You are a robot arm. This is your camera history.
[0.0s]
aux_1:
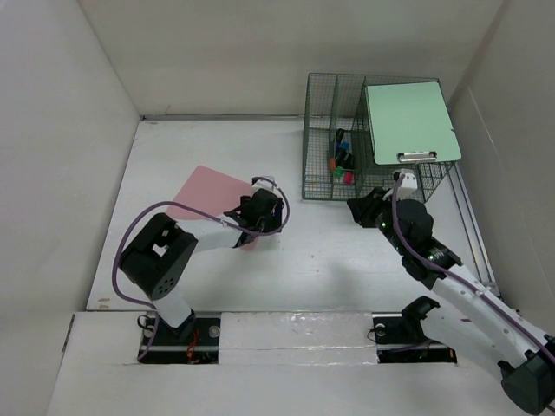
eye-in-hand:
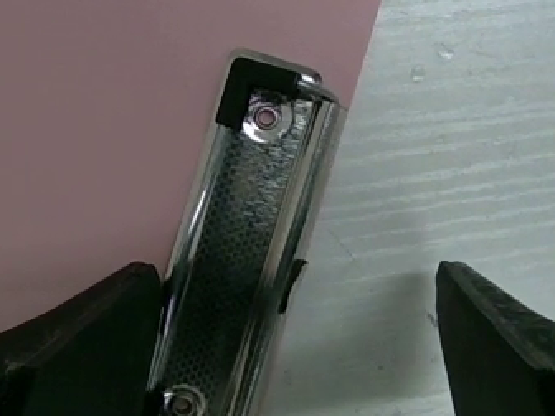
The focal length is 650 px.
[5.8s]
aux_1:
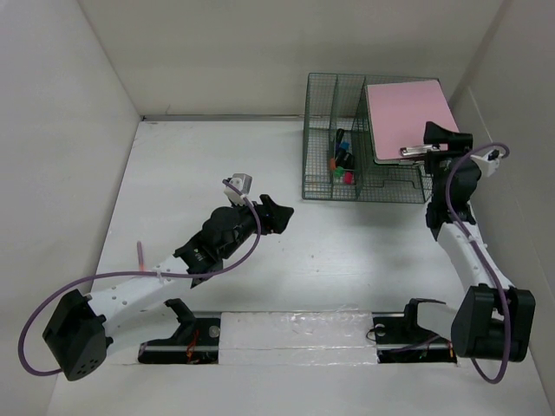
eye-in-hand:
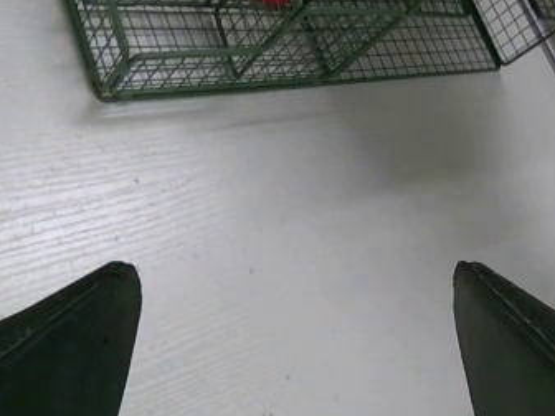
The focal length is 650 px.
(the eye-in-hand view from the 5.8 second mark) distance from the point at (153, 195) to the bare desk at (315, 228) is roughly 4 inches
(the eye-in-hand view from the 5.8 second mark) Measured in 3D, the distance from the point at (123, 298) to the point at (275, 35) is 11 inches.
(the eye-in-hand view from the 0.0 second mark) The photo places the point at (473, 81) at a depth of 6 inches.
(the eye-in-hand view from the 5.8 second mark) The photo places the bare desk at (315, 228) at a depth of 16 inches.
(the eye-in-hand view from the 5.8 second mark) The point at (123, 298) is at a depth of 6 inches.
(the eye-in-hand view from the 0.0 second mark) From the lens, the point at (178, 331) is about 6 inches away.
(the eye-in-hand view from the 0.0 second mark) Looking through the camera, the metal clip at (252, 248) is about 6 inches away.
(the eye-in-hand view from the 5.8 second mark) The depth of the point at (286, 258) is 16 inches.
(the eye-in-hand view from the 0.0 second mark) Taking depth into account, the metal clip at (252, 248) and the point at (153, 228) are 1 inch apart.
